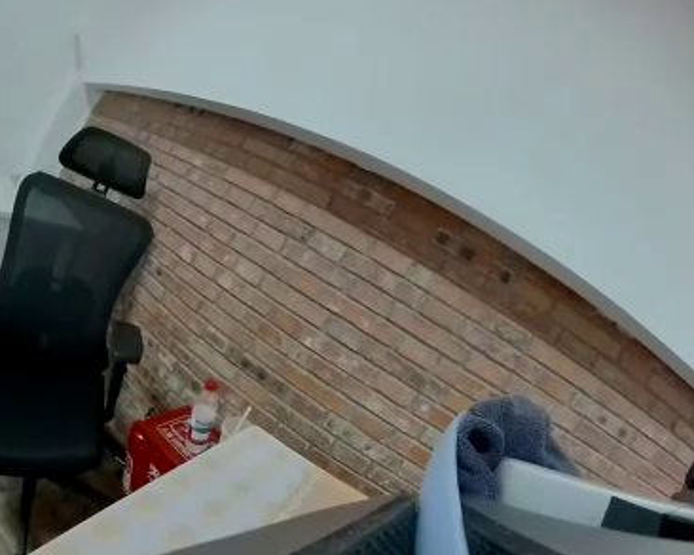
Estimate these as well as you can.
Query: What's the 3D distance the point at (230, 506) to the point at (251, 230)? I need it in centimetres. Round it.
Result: They're about 77 centimetres apart.
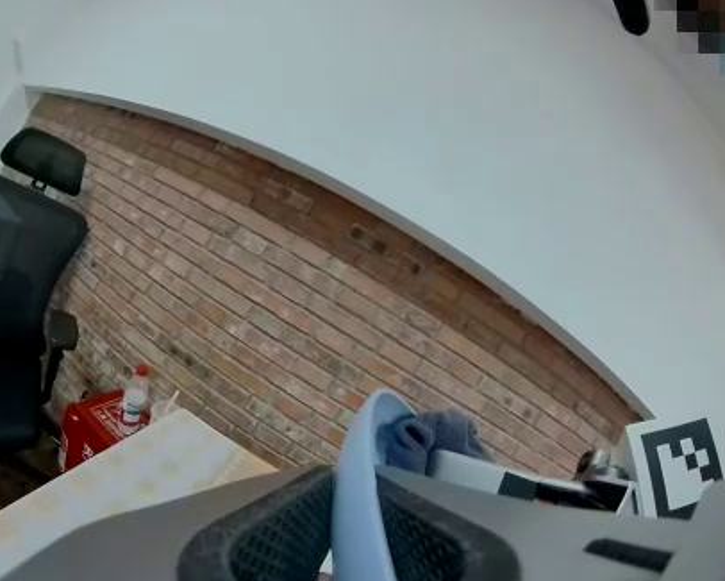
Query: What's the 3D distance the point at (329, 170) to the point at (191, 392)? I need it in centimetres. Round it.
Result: They're about 78 centimetres apart.
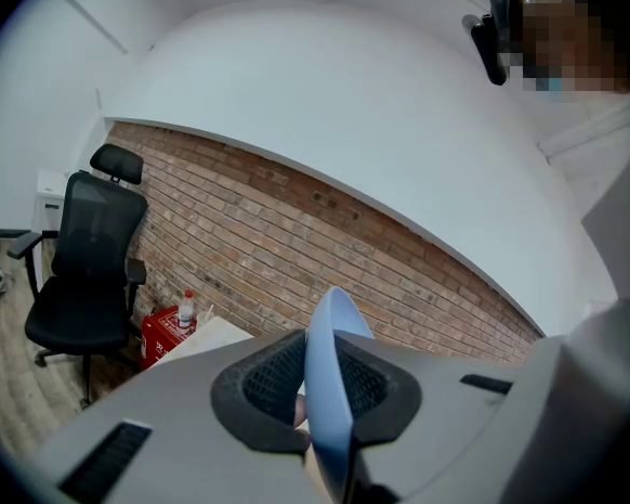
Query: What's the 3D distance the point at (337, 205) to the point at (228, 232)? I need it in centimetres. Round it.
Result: They're about 54 centimetres apart.
